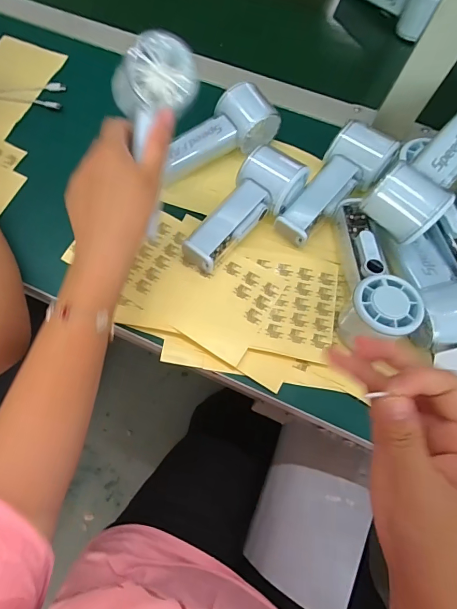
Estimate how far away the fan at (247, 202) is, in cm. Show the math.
Edge pixels: (287, 155), (202, 271)
Physical size ~ 14.9 cm
Apparent size = sqrt((287 - 202)**2 + (271 - 155)**2) = 144 px
Focal length ~ 400 px
Distance = focal length * physical size / apparent size = 400 * 14.9 / 144 = 41.4 cm
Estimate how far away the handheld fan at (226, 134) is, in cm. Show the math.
Edge pixels: (164, 176), (281, 119)
Physical size ~ 14.8 cm
Apparent size = sqrt((281 - 164)**2 + (176 - 119)**2) = 130 px
Distance = focal length * physical size / apparent size = 400 * 14.8 / 130 = 45.5 cm
